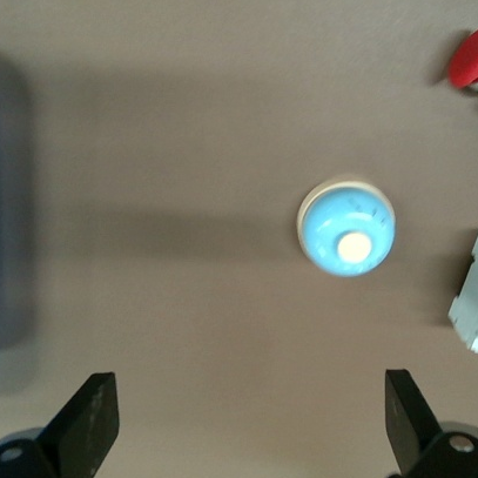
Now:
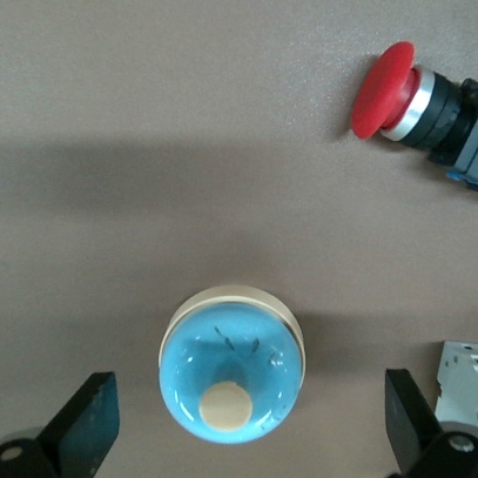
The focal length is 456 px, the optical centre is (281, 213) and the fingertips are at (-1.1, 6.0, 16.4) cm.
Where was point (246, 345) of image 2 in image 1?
[368, 212]
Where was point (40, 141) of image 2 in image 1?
[232, 70]
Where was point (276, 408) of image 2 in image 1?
[381, 252]
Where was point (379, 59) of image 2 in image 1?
[474, 33]
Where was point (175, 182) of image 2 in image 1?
[322, 105]
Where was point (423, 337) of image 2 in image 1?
[467, 223]
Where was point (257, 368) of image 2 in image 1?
[374, 226]
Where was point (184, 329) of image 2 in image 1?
[327, 200]
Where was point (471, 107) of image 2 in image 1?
out of view
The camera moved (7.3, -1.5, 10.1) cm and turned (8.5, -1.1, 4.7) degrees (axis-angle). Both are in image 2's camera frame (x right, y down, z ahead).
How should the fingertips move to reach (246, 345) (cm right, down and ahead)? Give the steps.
In image 1: (368, 212)
Lens distortion: small
Without the rotation = (368, 212) rotated by (-8.5, 1.1, -4.7) degrees = (380, 273)
Parallax in x = 380 - 246 = 134 px
Pixels from centre = 380 - 281 = 99 px
Depth = (focal length * move right - pixels from centre * move ahead) / parallax = (456 * 7.3 - 99 * 10.1) / 134 = (3328.8 - 999.9) / 134 = 2328.9 / 134 = 17.4 cm
Right of the camera = (x - centre x) * depth / focal length = (246 - 281) * 17.4 / 456 = -1.3 cm
Down from the camera = (y - centre y) * depth / focal length = (345 - 213) * 17.4 / 456 = 5.0 cm
Offset = (right, down, depth) - fingertips = (-1.3, 5.0, 17.4) - (-1.1, 6.0, 16.4) = (-0.2, -1.0, 1.0) cm
Is that point where the fingertips would close? maybe
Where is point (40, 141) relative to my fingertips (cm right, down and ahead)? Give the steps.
In image 1: (232, 70)
Lens distortion: small
Without the rotation = (232, 70) rotated by (-8.5, 1.1, -4.7) degrees = (234, 146)
Parallax in x = 234 - 40 = 194 px
Pixels from centre = 234 - 281 = -47 px
Depth = (focal length * move right - pixels from centre * move ahead) / parallax = (456 * 7.3 - (-47) * 10.1) / 194 = (3328.8 - (-474.7)) / 194 = 3803.5 / 194 = 19.6 cm
Right of the camera = (x - centre x) * depth / focal length = (40 - 281) * 19.6 / 456 = -10.4 cm
Down from the camera = (y - centre y) * depth / focal length = (141 - 213) * 19.6 / 456 = -3.1 cm
Offset = (right, down, depth) - fingertips = (-10.4, -3.1, 19.6) - (-1.1, 6.0, 16.4) = (-9.3, -9.1, 3.2) cm
Is that point where the fingertips would close? no
